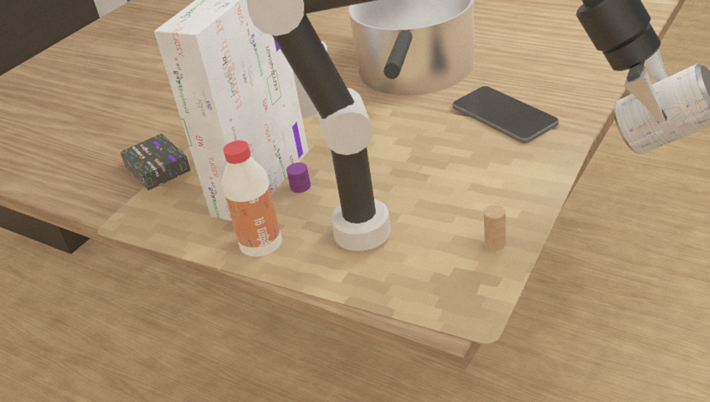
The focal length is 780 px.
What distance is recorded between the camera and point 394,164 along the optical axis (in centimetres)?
109.1

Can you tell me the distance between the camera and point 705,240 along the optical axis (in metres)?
1.97

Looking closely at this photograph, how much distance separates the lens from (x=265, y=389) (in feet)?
5.79

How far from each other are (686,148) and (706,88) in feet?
4.93

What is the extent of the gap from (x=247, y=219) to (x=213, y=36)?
21.8 cm

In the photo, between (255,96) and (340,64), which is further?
(340,64)

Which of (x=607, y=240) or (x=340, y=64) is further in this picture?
(x=607, y=240)

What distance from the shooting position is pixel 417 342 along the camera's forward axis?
2.727 feet

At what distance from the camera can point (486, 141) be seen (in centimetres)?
110.8

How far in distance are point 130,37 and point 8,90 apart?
10.14 inches

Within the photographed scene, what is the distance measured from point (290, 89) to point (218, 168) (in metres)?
0.16

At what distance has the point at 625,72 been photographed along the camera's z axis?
3.979ft

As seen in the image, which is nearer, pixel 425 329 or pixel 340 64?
pixel 425 329

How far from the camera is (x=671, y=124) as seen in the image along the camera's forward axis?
0.92m

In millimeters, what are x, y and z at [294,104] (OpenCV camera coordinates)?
(-85, -135, 1085)

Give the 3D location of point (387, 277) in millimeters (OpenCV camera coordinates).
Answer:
(38, 89, 910)

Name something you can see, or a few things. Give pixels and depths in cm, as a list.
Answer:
- cylinder (495,227): 90.0 cm
- phone (506,114): 114.2 cm
- box (231,93): 94.3 cm

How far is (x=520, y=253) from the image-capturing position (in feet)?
3.00
